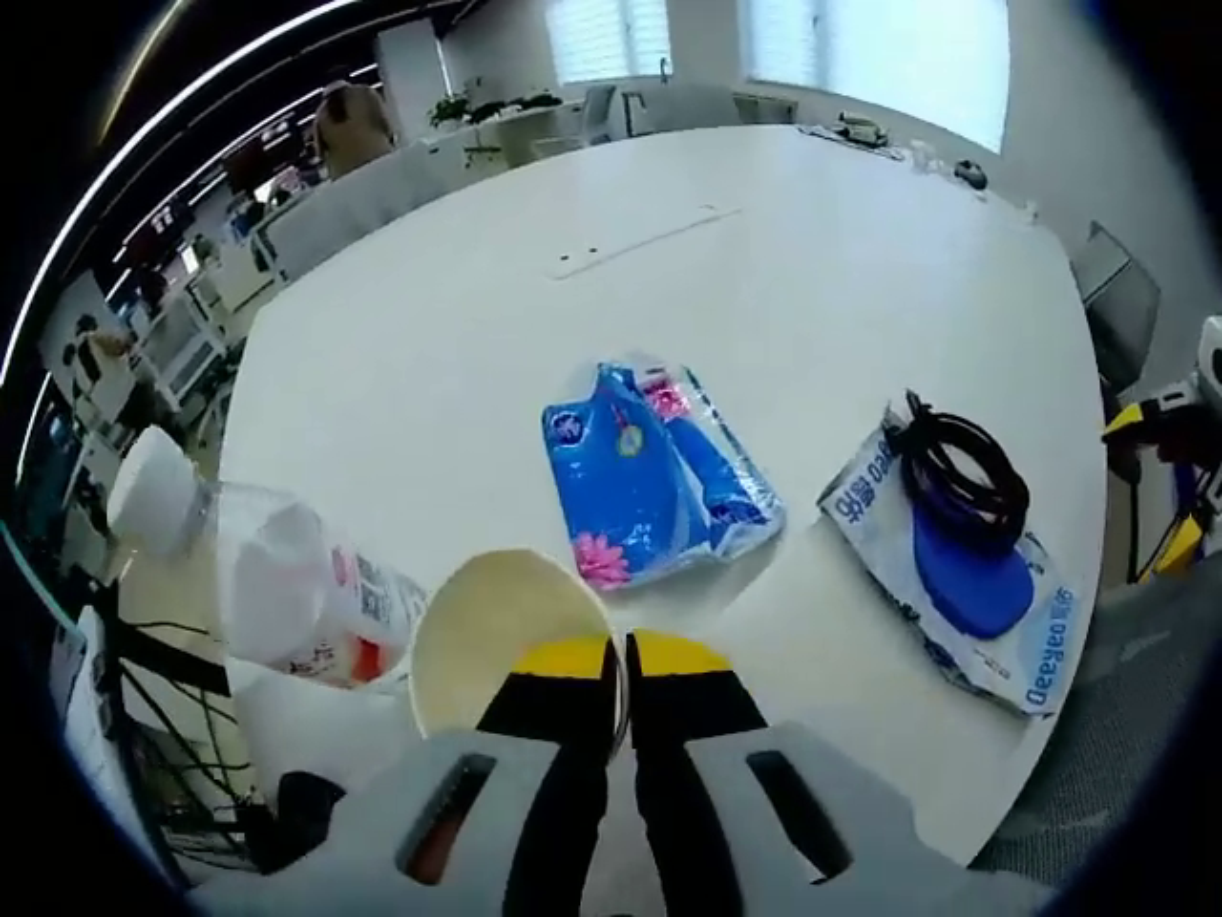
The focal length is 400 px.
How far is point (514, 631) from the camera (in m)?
0.11
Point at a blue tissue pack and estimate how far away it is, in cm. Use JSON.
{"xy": [659, 488], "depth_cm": 20.4}
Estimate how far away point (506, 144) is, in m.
2.52
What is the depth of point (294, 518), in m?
0.09
